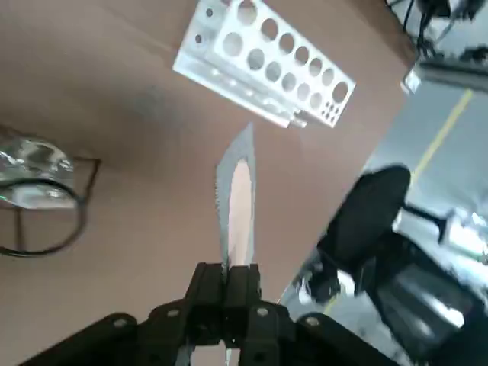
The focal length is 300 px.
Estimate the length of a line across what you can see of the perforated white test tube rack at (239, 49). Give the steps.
Physical size ≈ 23.8 cm
Opposite edges: (191, 22), (346, 103)
Size in pixels = √((346 − 191)² + (103 − 22)²) = 175 px
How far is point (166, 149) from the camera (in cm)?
42.4
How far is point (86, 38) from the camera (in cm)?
31.8
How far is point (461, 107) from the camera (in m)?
2.377
